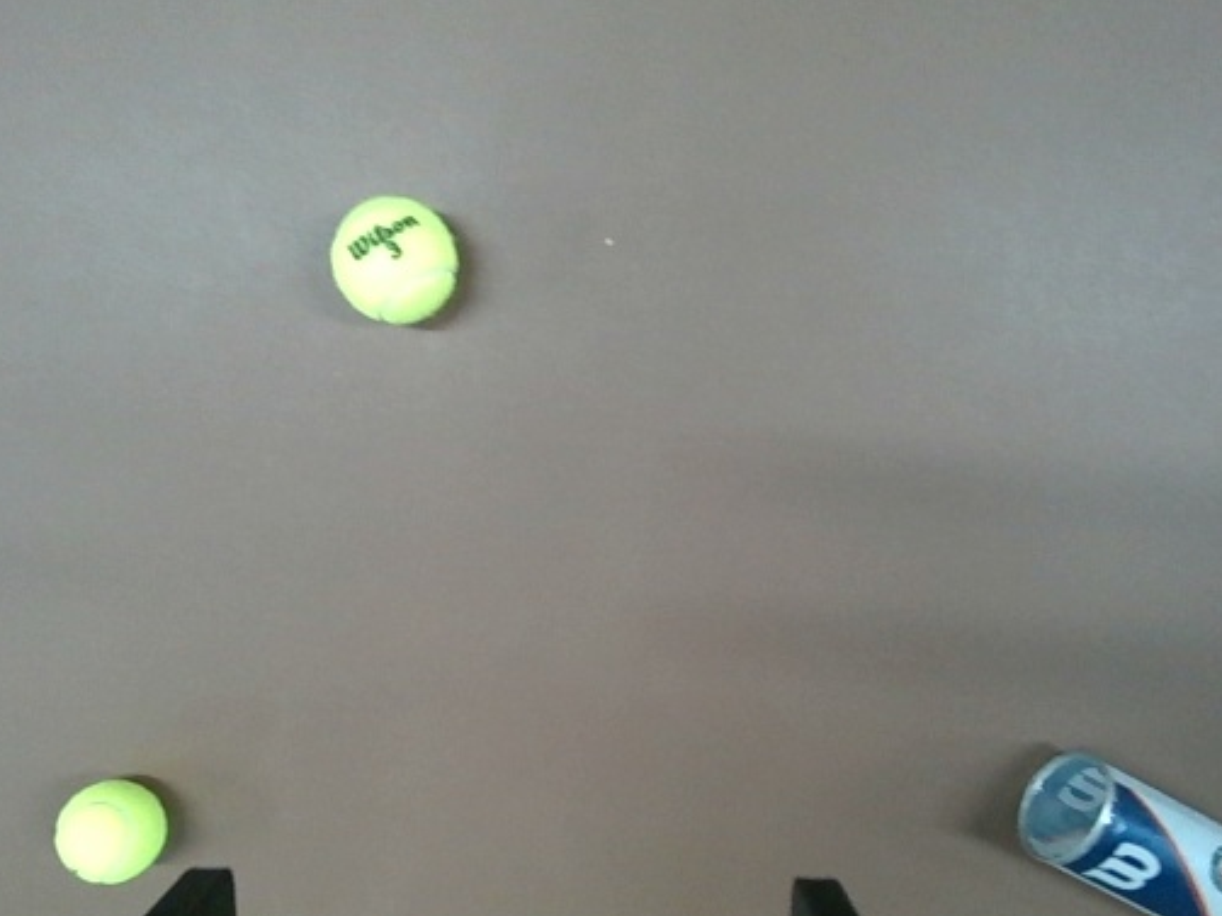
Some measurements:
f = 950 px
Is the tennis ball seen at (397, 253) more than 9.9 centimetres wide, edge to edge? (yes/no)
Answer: no
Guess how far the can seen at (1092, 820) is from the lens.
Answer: Close to 58 centimetres.
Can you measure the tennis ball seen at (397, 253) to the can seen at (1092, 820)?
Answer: Straight line: 54 centimetres.
